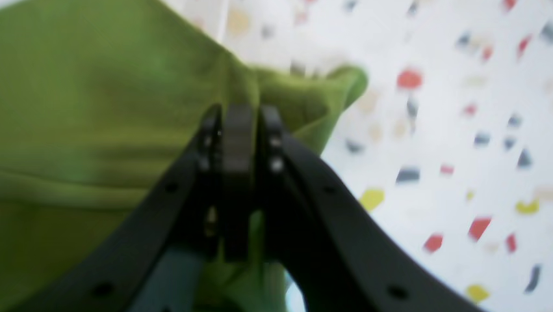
Do you think the spot at 429,252 or the spot at 31,266 is closer to the camera?
A) the spot at 31,266 B) the spot at 429,252

A

Do you think the spot at 485,202 or the spot at 39,176 is closer to the camera?
A) the spot at 485,202 B) the spot at 39,176

B

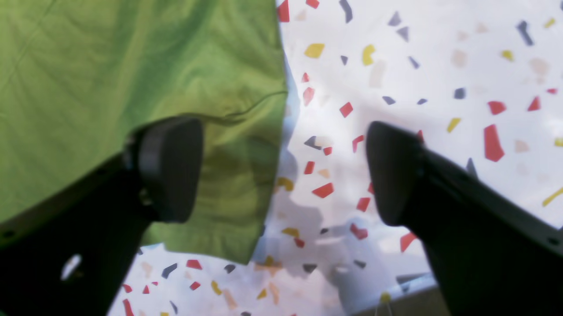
Do you think the spot at 455,87 or the spot at 158,259 is closer to the camera?
A) the spot at 158,259 B) the spot at 455,87

B

Do you think the spot at 505,95 or the spot at 169,37 is closer to the camera?
A) the spot at 505,95 B) the spot at 169,37

A

